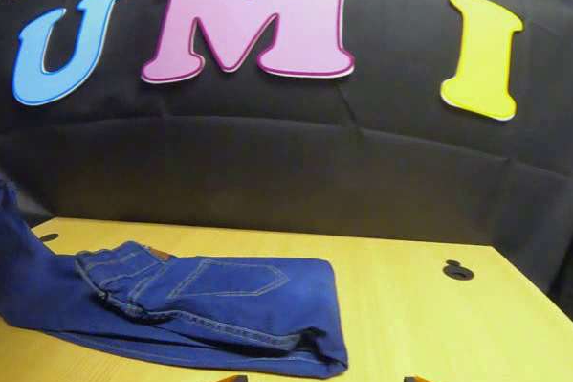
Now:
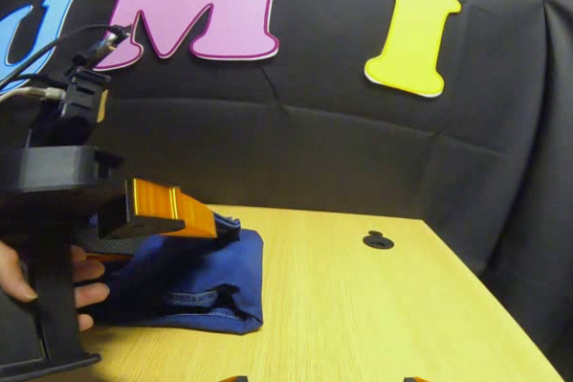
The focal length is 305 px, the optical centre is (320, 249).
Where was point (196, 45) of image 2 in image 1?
[264, 59]
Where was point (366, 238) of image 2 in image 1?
[446, 269]
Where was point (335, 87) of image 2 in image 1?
[411, 109]
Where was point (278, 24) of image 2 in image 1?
[351, 39]
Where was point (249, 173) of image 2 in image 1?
[322, 199]
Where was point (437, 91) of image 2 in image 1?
[510, 114]
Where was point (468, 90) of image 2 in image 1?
[536, 112]
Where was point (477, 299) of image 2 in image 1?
[560, 328]
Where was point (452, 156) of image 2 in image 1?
[523, 180]
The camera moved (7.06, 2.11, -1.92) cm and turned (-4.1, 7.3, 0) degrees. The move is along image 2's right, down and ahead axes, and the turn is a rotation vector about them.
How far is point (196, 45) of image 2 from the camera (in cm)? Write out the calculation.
Match in image 1: (264, 59)
Lens distortion: too large to triangulate
Depth by eye: about 37.2 cm
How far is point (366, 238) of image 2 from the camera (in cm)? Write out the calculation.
Match in image 1: (446, 269)
Lens distortion: too large to triangulate
Depth by eye: about 53.3 cm
